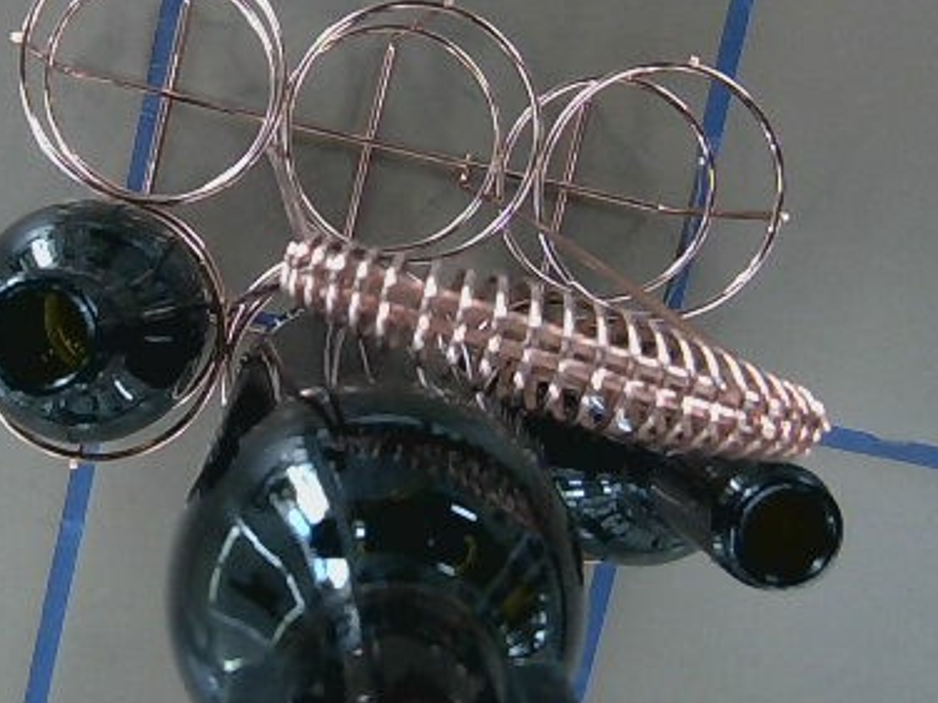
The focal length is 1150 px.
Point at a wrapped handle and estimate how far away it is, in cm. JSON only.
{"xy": [557, 352], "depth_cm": 17.9}
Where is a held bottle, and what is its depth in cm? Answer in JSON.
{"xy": [382, 549], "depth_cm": 17.3}
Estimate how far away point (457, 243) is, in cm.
49.8
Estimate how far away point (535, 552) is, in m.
0.185
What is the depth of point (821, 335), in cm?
51.6
